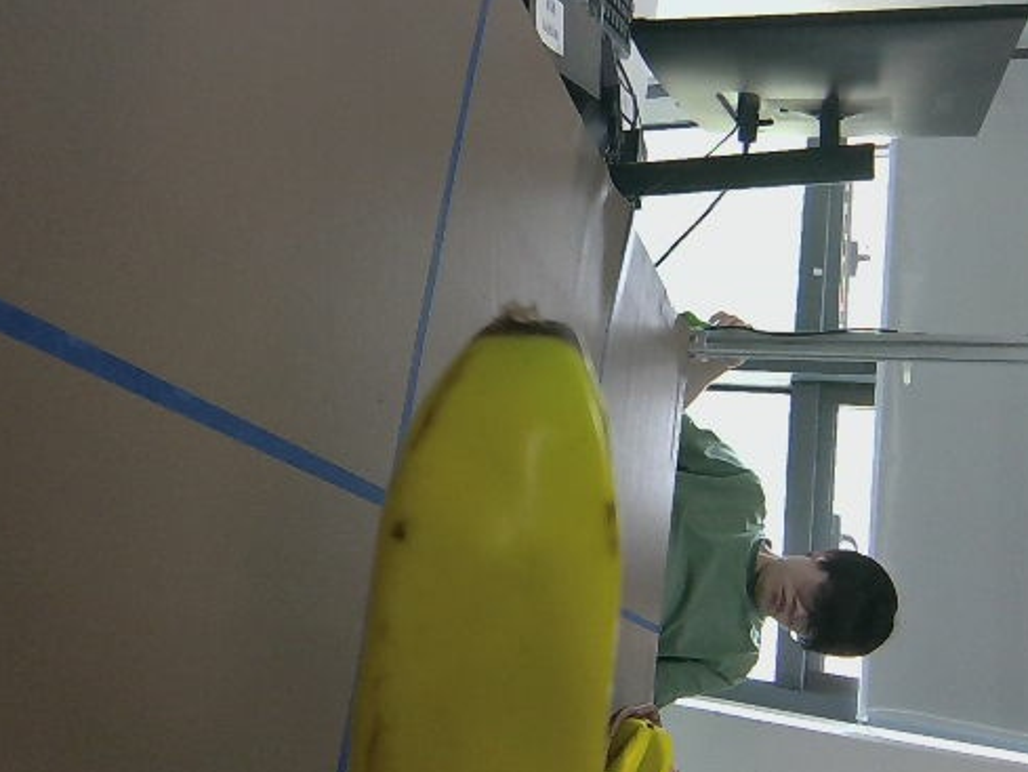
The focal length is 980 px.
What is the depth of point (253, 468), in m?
0.451
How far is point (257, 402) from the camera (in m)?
0.453
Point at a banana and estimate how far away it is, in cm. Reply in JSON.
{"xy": [480, 707], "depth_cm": 12.0}
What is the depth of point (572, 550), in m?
0.127
